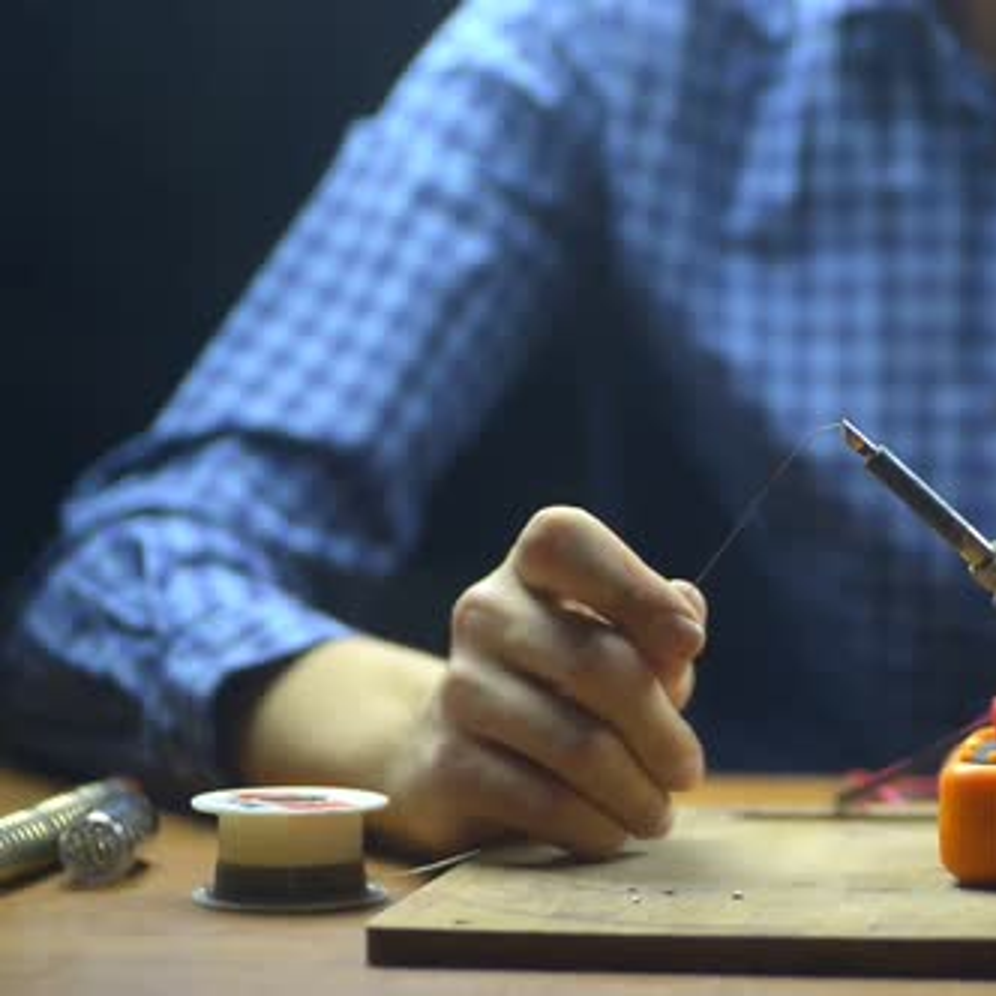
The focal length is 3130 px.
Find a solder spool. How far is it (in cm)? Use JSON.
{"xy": [289, 850], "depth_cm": 93.0}
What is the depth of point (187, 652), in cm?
116.3
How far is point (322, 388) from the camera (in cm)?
133.9
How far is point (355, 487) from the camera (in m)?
1.352
